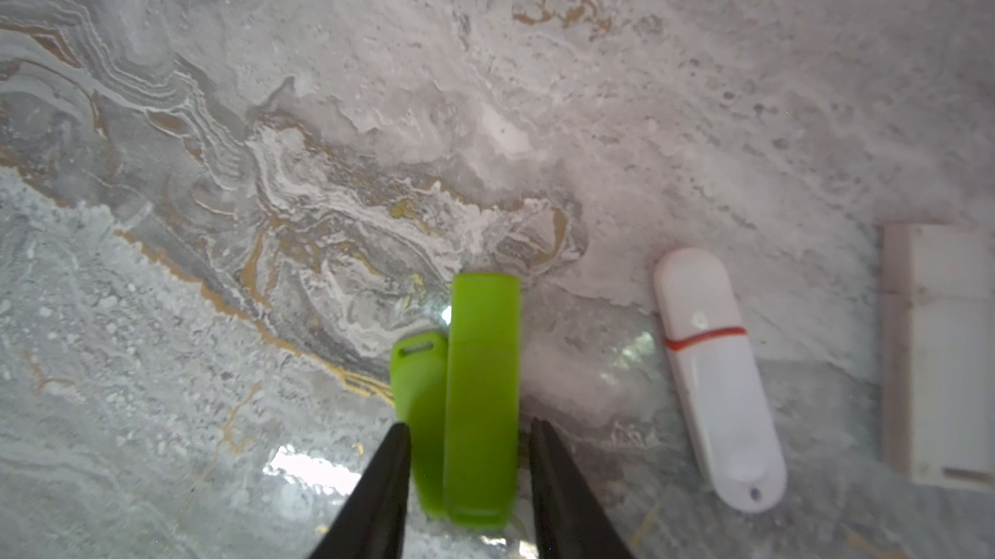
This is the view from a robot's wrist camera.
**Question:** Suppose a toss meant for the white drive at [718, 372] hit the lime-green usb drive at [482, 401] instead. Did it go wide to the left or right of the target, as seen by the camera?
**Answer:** Left.

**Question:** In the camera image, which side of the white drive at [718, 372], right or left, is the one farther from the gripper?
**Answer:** Right.

